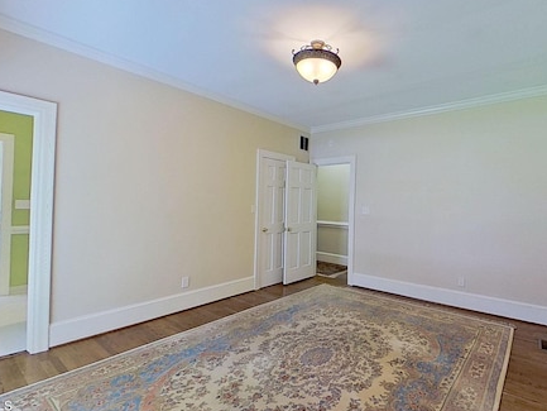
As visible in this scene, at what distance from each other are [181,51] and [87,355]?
110 inches

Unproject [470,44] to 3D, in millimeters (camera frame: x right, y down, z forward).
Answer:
(1687, -1371, 2347)

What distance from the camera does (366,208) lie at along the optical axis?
4.70 m

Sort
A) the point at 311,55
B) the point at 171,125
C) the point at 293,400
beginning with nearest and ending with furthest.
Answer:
the point at 293,400, the point at 311,55, the point at 171,125

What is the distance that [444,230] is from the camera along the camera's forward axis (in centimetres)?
382

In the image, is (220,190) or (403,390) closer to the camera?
(403,390)

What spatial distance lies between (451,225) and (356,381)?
8.39 feet

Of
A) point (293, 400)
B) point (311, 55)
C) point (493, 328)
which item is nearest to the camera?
point (293, 400)

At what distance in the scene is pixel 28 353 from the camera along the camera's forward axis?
9.78 feet

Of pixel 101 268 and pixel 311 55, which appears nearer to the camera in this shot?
pixel 311 55

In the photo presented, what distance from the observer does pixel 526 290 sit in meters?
3.14

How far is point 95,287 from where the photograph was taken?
3.31 m

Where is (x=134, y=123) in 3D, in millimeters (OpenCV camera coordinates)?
(-1417, -874, 3484)

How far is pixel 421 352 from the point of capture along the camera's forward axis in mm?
2532

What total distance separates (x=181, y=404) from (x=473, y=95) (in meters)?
4.18

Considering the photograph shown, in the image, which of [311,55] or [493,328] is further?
[493,328]

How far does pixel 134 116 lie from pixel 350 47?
2337 millimetres

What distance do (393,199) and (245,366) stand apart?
306 cm

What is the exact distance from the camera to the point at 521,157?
3.17 m

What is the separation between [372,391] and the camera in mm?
2062

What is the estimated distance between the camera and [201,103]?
400 centimetres

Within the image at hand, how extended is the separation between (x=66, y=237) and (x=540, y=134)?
4996 millimetres

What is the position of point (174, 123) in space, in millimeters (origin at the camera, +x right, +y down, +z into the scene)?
(-1103, -969, 3788)
